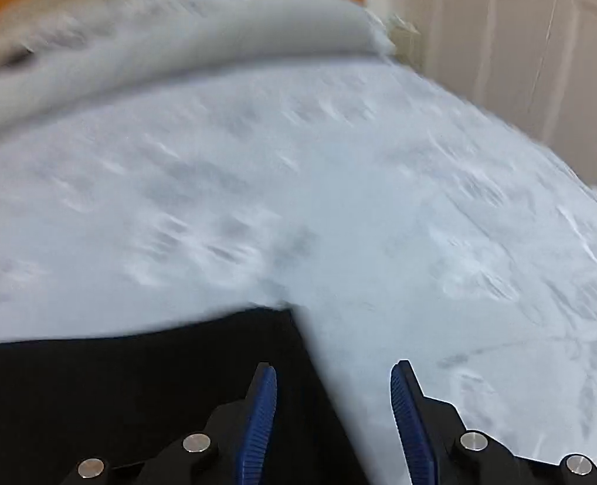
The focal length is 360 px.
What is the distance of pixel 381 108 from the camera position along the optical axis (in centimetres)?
46.6

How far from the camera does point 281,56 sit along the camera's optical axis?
0.723 m

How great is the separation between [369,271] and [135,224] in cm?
19.9

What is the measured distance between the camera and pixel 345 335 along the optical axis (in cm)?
19.5

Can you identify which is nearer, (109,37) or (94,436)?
(94,436)

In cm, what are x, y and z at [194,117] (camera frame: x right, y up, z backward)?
(-14.9, 17.9, -48.4)

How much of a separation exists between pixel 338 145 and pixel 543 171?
236 millimetres

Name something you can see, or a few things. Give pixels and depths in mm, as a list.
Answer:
- pants (94, 417): 147 mm

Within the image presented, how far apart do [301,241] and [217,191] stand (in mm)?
107

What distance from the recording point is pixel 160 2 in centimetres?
95.9

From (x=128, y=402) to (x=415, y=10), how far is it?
2.067 metres

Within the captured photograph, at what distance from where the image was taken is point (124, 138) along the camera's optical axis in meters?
0.459

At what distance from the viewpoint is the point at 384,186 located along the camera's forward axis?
1.013 feet

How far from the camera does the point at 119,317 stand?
21.4 cm

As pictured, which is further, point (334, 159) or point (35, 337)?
point (334, 159)

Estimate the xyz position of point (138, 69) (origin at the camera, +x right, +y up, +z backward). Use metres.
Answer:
(-0.354, 0.385, -0.679)

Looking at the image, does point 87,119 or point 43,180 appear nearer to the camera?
point 43,180

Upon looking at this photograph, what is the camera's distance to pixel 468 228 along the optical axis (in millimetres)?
261
